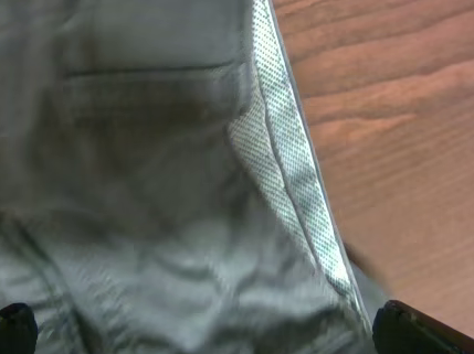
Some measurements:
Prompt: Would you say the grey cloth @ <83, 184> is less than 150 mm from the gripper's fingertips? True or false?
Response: true

